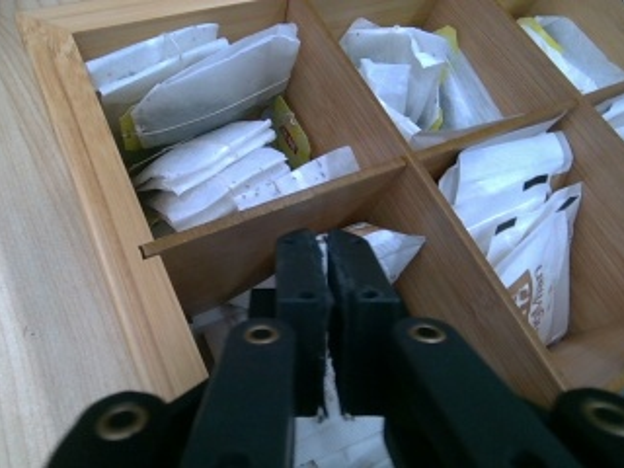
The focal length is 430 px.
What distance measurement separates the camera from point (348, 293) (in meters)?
0.08

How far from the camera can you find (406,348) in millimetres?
66

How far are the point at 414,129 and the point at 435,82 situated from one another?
0.03m

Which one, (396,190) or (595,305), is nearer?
(396,190)

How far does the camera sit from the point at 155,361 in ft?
0.27

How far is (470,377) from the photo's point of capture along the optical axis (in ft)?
0.20

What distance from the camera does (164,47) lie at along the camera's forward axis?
0.382 feet

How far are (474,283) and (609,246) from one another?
0.226 ft

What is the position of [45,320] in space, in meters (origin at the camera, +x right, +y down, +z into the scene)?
(-0.096, 0.031, 0.145)

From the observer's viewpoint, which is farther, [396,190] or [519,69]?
[519,69]

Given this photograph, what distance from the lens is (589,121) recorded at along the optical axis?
0.461 feet

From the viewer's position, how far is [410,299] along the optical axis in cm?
11.6

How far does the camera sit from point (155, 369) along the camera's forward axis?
0.08 meters

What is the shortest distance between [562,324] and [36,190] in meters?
0.20

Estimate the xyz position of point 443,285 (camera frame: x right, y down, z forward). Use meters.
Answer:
(0.035, 0.014, 0.116)

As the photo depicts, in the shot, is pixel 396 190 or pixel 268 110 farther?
pixel 268 110

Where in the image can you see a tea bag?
(379,250)

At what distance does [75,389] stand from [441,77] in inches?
6.60
